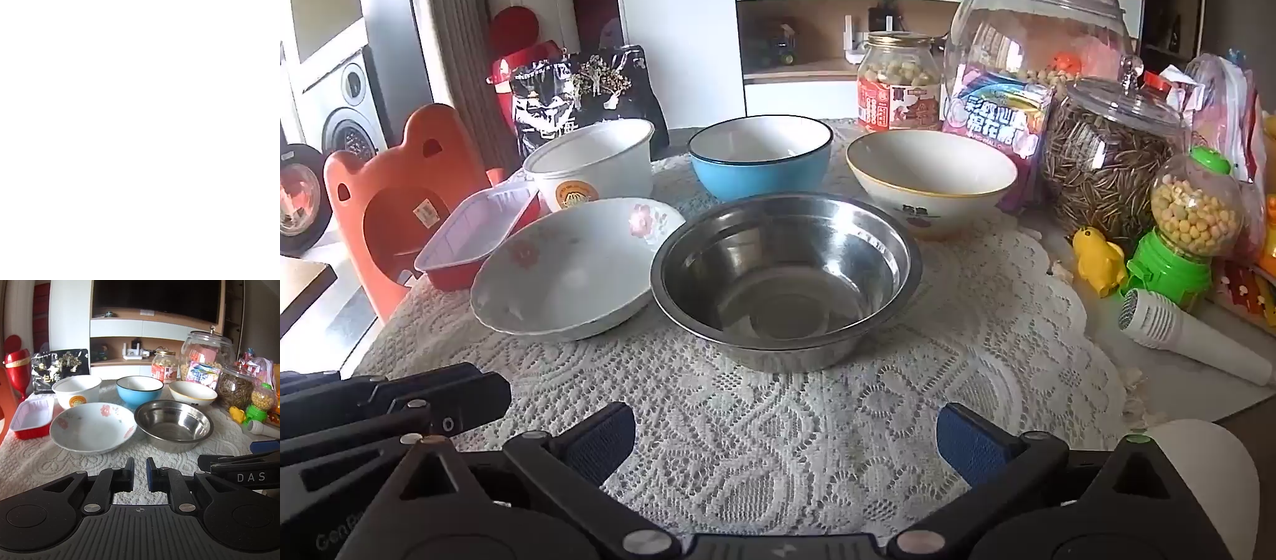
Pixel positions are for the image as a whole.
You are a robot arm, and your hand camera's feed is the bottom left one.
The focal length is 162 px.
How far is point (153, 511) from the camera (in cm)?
5.7
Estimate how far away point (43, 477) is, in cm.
24.2
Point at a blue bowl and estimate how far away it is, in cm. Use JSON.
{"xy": [140, 391], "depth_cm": 41.3}
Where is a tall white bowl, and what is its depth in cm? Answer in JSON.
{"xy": [77, 392], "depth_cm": 37.4}
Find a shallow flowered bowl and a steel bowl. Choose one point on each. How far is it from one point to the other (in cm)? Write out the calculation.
Shallow flowered bowl: pixel (93, 427), depth ≈ 38.1 cm
Steel bowl: pixel (173, 424), depth ≈ 41.1 cm
Gap in the image plane ≈ 20.2 cm
Depth gap = 41.1 - 38.1 = 3.0 cm
Straight-line distance = √(gap in the image plane² + depth gap²) = √(20.2² + 3.0²) = 20.4 cm
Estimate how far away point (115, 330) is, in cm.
153.8
